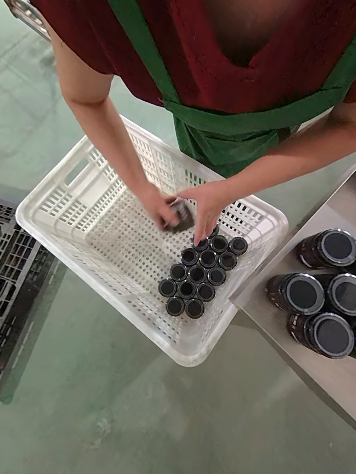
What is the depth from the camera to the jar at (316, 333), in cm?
33.5
